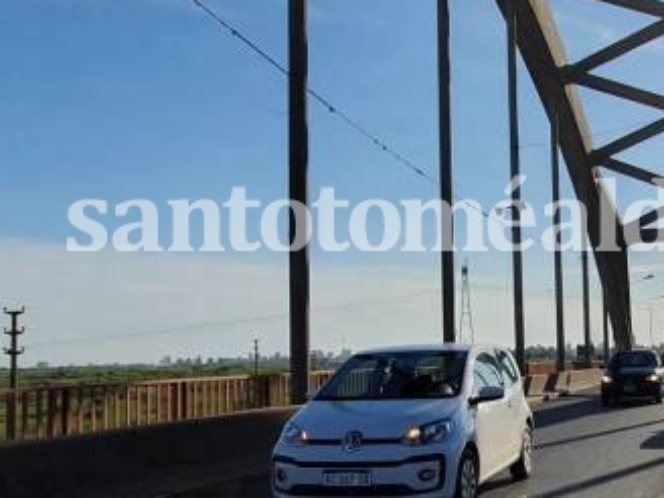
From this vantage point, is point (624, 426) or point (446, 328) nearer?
point (624, 426)

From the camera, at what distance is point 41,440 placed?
10.1 m

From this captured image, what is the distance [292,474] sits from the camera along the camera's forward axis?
363 inches

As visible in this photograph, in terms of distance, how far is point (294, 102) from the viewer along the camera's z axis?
1800cm

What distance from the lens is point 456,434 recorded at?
31.2 feet

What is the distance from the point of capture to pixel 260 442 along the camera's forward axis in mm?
14271

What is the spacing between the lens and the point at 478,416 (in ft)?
33.9

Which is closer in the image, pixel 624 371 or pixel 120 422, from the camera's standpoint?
pixel 120 422

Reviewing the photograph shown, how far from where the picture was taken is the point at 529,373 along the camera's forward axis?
38262 millimetres

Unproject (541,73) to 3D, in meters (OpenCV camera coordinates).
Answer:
(10.73, -8.96, 56.96)

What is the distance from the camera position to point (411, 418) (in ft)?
30.6

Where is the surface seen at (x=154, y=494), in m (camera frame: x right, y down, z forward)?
(-1.64, 2.30, 10.79)

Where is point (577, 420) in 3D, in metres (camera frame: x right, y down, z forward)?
(5.45, 3.78, 24.77)

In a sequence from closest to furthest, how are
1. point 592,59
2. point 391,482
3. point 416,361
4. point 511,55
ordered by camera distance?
point 391,482, point 416,361, point 511,55, point 592,59

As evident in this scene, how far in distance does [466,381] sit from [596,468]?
412cm

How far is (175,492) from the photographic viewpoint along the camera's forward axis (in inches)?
429

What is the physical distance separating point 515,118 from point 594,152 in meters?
29.3

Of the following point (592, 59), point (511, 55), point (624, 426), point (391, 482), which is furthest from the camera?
point (592, 59)

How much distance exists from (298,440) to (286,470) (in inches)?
11.1

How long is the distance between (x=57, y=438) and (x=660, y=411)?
2027 centimetres

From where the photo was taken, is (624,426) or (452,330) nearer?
(624,426)

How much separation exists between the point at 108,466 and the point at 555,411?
19.7 meters

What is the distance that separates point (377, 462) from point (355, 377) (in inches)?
70.8
